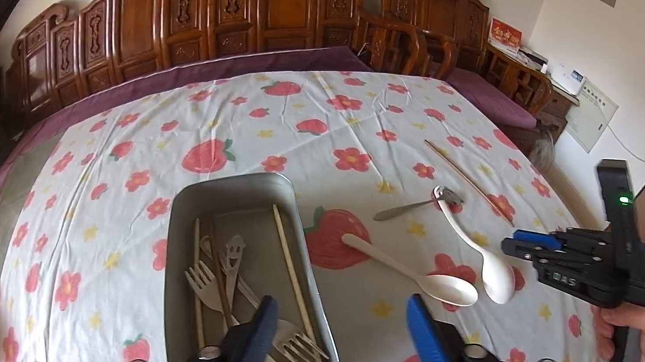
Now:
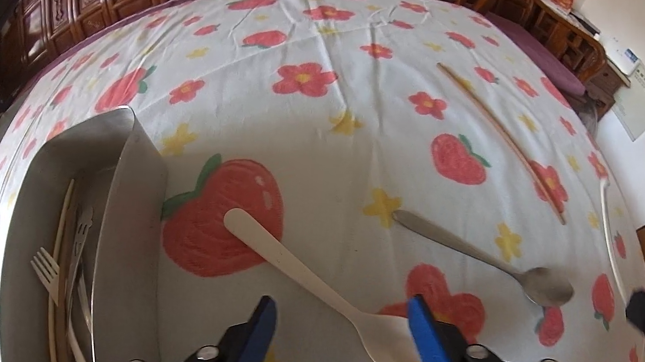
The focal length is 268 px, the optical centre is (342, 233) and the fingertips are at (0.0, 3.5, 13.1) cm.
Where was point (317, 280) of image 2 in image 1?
[398, 263]
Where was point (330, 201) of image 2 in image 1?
[391, 228]
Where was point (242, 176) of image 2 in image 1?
[340, 218]
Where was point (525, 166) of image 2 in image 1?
[484, 198]
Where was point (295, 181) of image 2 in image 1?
[370, 219]
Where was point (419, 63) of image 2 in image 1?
[413, 141]
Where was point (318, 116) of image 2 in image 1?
[369, 183]
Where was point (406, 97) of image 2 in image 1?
[411, 167]
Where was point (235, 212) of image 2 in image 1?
[347, 235]
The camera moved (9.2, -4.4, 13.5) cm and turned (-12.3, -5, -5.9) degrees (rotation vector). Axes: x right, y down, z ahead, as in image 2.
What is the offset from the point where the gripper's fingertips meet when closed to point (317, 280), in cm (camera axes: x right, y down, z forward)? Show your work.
In image 1: (398, 263)
Lens distortion: small
Without the rotation = (398, 263) rotated by (12.3, 5, 5.9) degrees = (422, 212)
Shift in x = 422 - 317 = 105 px
Pixels from centre = 422 - 342 = 80 px
Depth = (focal length * move right - pixels from centre * move ahead) / shift = (268 * 9.2 - 80 * 13.5) / 105 = (2465.6 - 1080) / 105 = 1385.6 / 105 = 13.2 cm
Right of the camera = (x - centre x) * depth / focal length = (317 - 342) * 13.2 / 268 = -1.2 cm
Down from the camera = (y - centre y) * depth / focal length = (280 - 233) * 13.2 / 268 = 2.3 cm
Offset = (right, down, depth) - fingertips = (-1.2, 2.3, 13.2) - (0.0, 3.5, 13.1) = (-1.2, -1.2, 0.1) cm
Between the fingers? yes
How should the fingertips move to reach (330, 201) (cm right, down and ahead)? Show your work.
In image 1: (391, 228)
Lens distortion: small
Without the rotation = (391, 228) rotated by (12.3, 5, 5.9) degrees = (421, 175)
Shift in x = 421 - 330 = 91 px
Pixels from centre = 421 - 342 = 79 px
Depth = (focal length * move right - pixels from centre * move ahead) / shift = (268 * 9.2 - 79 * 13.5) / 91 = (2465.6 - 1066.5) / 91 = 1399.1 / 91 = 15.4 cm
Right of the camera = (x - centre x) * depth / focal length = (330 - 342) * 15.4 / 268 = -0.7 cm
Down from the camera = (y - centre y) * depth / focal length = (201 - 233) * 15.4 / 268 = -1.8 cm
Offset = (right, down, depth) - fingertips = (-0.7, -1.8, 15.4) - (0.0, 3.5, 13.1) = (-0.7, -5.3, 2.3) cm
Between the fingers? no
